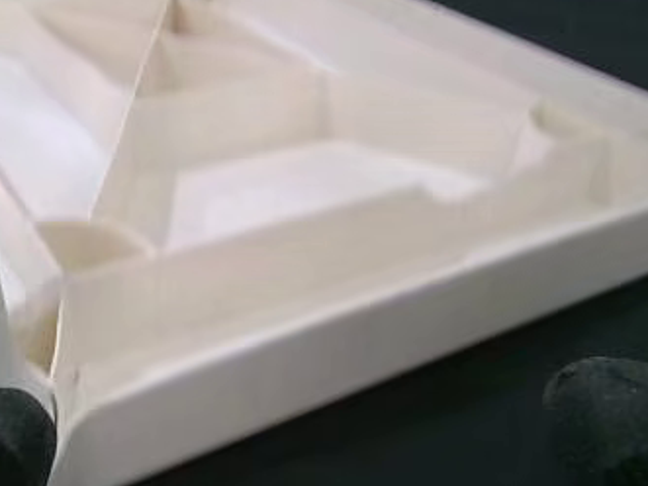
<question>depth from camera for the spot at (173, 483)
Report lengths in inches. Round it.</question>
<answer>Maybe 9 in.</answer>
<question>Work out which of the spot at (335, 443) and the spot at (535, 144) is closer to the camera.</question>
<answer>Looks like the spot at (335, 443).</answer>
<question>What depth would a depth sensor at the camera report for the spot at (337, 108)? Report lengths in inches. Round it.</question>
<answer>The spot at (337, 108) sits about 16 in away.</answer>
<question>Could you estimate how far the spot at (619, 371) is from the camera? Report lengths in inches. Round it.</question>
<answer>Approximately 4 in.</answer>
<question>the camera and the spot at (511, 98) less than 7 in apart? (yes/no)</question>
<answer>no</answer>
<question>distance camera the spot at (134, 414)
Report lengths in inches. Round it.</question>
<answer>Approximately 8 in.</answer>
